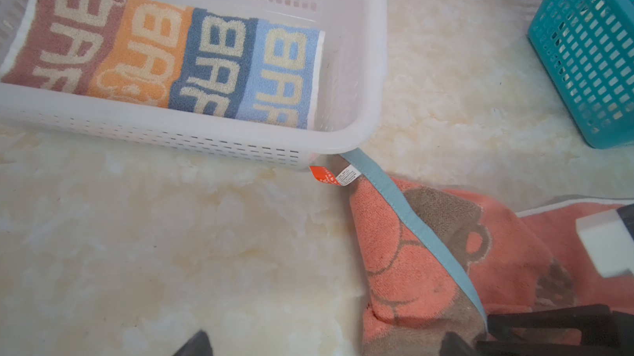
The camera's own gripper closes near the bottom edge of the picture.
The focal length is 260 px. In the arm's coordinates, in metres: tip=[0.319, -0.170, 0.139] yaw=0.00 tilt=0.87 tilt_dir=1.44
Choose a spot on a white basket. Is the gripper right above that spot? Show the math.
White basket: pixel (201, 126)
Going straight down, the gripper lands at: (297, 329)
Offset right in the picture ≈ -0.065 m
Offset up in the picture ≈ 0.104 m
Picture right, in the arm's axes = (cos(yaw), sin(yaw)) = (cos(0.00), sin(0.00)) = (1.000, 0.000)
Picture up, in the arm's axes = (-sin(yaw), cos(yaw)) = (0.000, 1.000)
Move = offset right × picture right + offset up × picture up = -0.065 × (1.000, 0.000) + 0.104 × (0.000, 1.000) = (-0.065, 0.104) m
New position = tip + move = (0.319, -0.170) + (-0.065, 0.104) = (0.254, -0.066) m
Length of the move = √((-0.065)² + 0.104²) = 0.123 m
Lined up (within 0.02 m)? 0.123 ≥ 0.02, so no
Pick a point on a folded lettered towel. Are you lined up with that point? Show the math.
Folded lettered towel: pixel (161, 56)
Going straight down, the gripper lands at: (297, 329)
Offset right in the picture ≈ -0.135 m
Offset up in the picture ≈ 0.219 m
Picture right, in the arm's axes = (cos(yaw), sin(yaw)) = (cos(0.00), sin(0.00)) = (1.000, 0.000)
Picture up, in the arm's axes = (-sin(yaw), cos(yaw)) = (0.000, 1.000)
Move = offset right × picture right + offset up × picture up = -0.135 × (1.000, 0.000) + 0.219 × (0.000, 1.000) = (-0.135, 0.219) m
New position = tip + move = (0.319, -0.170) + (-0.135, 0.219) = (0.184, 0.049) m
Length of the move = √((-0.135)² + 0.219²) = 0.257 m
Lined up (within 0.02 m)? 0.257 ≥ 0.02, so no
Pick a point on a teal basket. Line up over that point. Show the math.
Teal basket: pixel (607, 65)
Going straight down, the gripper lands at: (297, 329)
Offset right in the picture ≈ 0.325 m
Offset up in the picture ≈ 0.240 m
Picture right, in the arm's axes = (cos(yaw), sin(yaw)) = (cos(0.00), sin(0.00)) = (1.000, 0.000)
Picture up, in the arm's axes = (-sin(yaw), cos(yaw)) = (0.000, 1.000)
Move = offset right × picture right + offset up × picture up = 0.325 × (1.000, 0.000) + 0.240 × (0.000, 1.000) = (0.325, 0.240) m
New position = tip + move = (0.319, -0.170) + (0.325, 0.240) = (0.644, 0.070) m
Length of the move = √(0.325² + 0.240²) = 0.404 m
Already lined up (within 0.02 m)? 0.404 ≥ 0.02, so no
